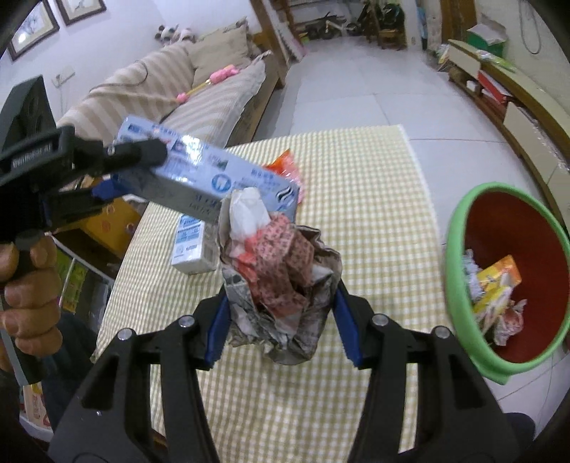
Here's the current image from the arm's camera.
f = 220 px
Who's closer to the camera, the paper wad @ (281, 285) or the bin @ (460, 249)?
It's the paper wad.
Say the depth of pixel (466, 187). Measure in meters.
About 0.688 m.
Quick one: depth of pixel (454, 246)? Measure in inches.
Close to 6.6 in.
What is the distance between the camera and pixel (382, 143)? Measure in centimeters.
Maybe 32.6 cm.
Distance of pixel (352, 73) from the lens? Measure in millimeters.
Estimated at 1603 mm.
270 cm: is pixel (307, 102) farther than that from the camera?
no
